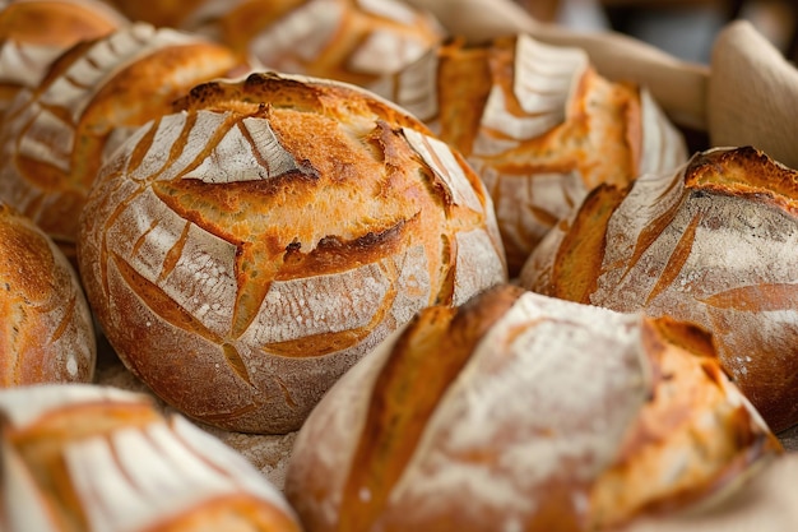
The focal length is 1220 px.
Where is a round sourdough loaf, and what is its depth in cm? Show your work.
Location: (277, 243)
Endpoints: (89, 300), (479, 181)
Size in pixels = √((479 − 89)² + (300 − 181)²) = 408 px
Physical size ≈ 21.0 cm
Depth = focal length × physical size / size in pixels = 1220 × 21.0 / 408 = 62.8 cm
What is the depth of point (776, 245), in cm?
62.1
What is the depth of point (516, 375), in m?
0.517
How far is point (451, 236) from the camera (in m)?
0.652
